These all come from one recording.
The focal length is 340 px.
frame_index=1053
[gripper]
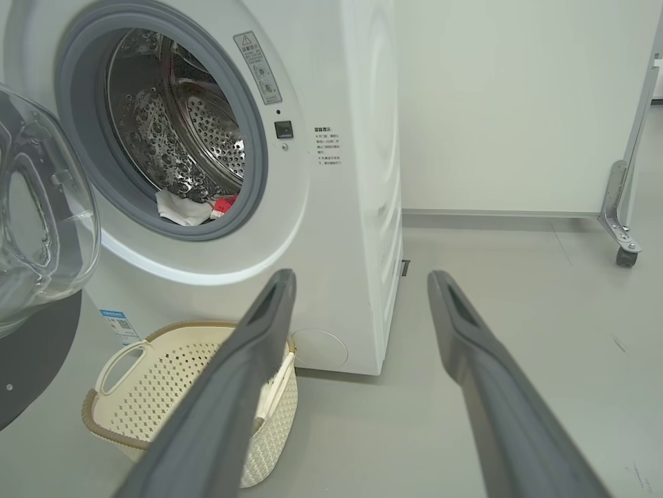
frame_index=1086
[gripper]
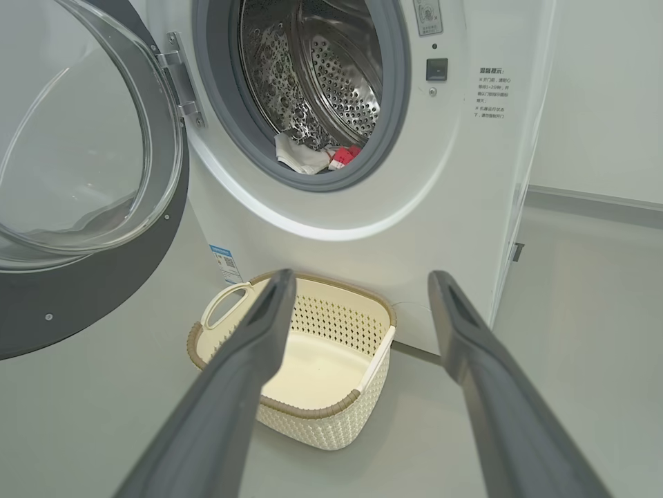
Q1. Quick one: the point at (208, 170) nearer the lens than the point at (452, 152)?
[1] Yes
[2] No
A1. [2] No

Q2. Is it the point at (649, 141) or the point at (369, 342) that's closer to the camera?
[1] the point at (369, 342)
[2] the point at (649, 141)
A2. [1] the point at (369, 342)

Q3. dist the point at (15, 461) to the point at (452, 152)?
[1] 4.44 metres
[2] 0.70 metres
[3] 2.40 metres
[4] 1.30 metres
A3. [2] 0.70 metres

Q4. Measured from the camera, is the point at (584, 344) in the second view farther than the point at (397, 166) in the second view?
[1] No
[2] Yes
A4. [2] Yes

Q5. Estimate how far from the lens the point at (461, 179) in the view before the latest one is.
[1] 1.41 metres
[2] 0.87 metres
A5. [2] 0.87 metres

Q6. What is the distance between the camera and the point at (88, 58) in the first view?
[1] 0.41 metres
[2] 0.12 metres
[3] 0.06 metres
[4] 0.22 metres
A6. [1] 0.41 metres

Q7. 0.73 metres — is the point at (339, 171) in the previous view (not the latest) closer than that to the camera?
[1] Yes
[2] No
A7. [1] Yes

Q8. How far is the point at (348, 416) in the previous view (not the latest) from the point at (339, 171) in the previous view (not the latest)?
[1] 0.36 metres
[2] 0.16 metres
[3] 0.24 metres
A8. [1] 0.36 metres

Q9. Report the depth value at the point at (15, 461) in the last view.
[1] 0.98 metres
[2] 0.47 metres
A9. [2] 0.47 metres

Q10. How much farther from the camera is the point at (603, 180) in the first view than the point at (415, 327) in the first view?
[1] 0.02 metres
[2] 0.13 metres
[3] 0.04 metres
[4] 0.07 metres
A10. [2] 0.13 metres

